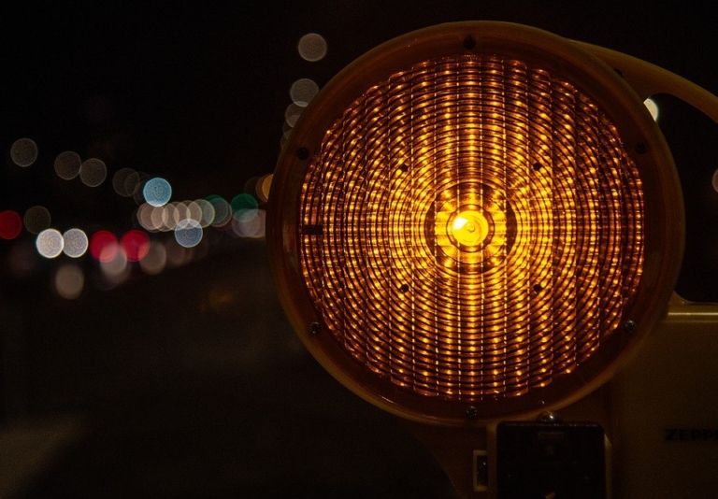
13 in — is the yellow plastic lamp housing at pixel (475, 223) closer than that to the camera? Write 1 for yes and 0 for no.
0
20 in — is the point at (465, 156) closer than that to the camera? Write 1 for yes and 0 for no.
0
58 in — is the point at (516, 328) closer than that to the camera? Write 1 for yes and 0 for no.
1
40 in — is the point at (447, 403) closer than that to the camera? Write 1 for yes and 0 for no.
1
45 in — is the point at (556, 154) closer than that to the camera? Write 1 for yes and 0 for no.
1
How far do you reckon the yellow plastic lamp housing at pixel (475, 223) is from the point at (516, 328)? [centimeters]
It's about 5.9 cm.
